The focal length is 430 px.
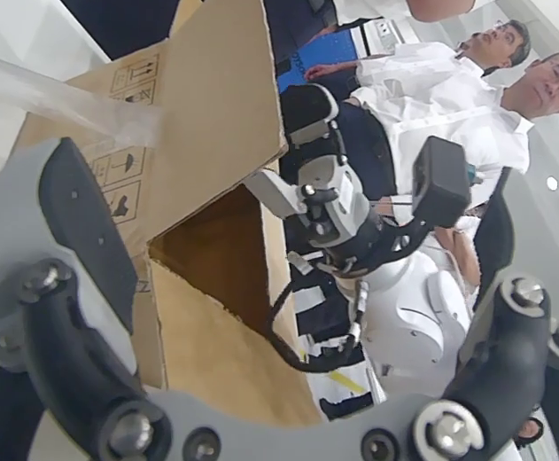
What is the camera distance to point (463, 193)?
0.28 m

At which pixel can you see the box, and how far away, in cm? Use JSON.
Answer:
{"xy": [219, 99], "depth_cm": 27.3}

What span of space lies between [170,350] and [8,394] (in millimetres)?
169

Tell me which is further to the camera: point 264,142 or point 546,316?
point 264,142

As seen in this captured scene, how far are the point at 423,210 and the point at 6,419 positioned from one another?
264 mm

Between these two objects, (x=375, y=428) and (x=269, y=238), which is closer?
(x=375, y=428)

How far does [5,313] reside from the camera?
0.272 feet

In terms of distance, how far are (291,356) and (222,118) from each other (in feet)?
0.89

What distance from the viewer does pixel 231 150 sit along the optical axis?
9.53 inches

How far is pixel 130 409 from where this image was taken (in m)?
0.07

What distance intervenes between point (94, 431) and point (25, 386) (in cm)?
2.5

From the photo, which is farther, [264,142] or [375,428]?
[264,142]

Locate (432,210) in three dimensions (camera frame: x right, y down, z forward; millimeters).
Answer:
(105, -14, 290)

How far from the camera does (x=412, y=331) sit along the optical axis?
39.0cm

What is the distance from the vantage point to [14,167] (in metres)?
0.09

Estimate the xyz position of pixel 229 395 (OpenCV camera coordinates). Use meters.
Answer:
(-0.032, 0.104, 0.291)

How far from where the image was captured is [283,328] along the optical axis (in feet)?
1.54

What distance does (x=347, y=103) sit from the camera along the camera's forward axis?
1390mm
